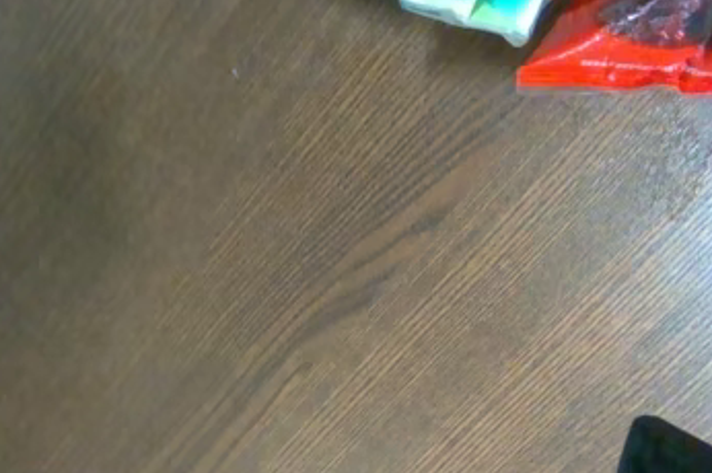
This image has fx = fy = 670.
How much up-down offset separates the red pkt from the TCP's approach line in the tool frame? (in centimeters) up 3.5
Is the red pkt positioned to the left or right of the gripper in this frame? right
